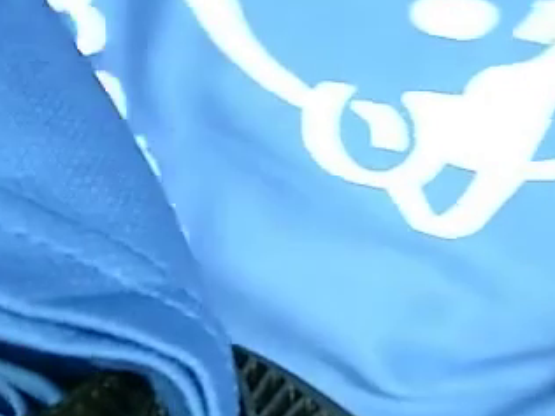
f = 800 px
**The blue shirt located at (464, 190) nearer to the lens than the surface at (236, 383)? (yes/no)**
No

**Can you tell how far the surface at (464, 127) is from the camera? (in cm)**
16.2 cm or so.

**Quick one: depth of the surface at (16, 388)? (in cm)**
About 13.1 cm.

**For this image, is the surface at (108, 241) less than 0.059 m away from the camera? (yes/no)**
No

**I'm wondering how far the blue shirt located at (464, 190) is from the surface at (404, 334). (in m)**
I get 0.032 m.

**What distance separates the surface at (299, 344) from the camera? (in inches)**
It's 6.3 in away.

